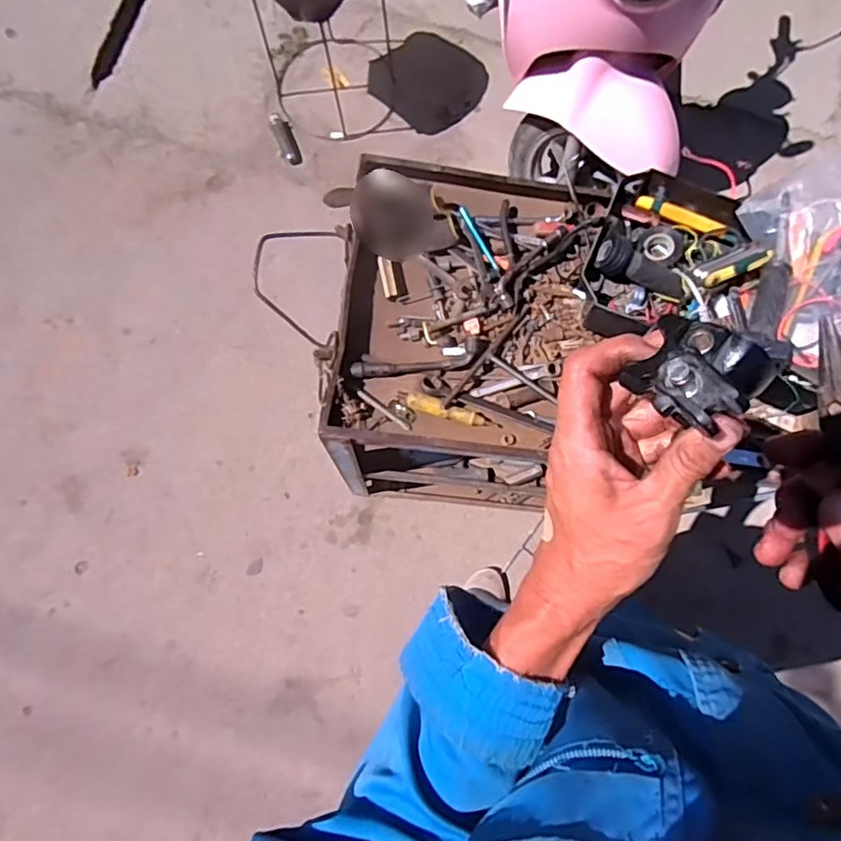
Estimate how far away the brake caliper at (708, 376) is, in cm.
26.5
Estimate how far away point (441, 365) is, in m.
0.746
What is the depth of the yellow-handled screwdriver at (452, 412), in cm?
75.3
